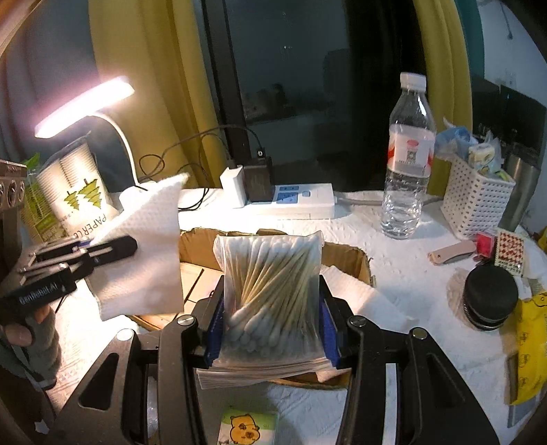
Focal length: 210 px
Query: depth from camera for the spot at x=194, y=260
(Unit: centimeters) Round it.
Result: about 28 centimeters
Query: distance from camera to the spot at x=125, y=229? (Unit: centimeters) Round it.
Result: about 14 centimeters
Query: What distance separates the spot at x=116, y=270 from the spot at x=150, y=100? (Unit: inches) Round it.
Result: about 18 inches
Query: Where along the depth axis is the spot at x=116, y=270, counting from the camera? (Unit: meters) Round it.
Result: about 0.14 meters
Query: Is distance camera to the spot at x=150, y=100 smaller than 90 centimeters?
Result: yes
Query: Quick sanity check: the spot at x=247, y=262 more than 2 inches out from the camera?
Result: yes
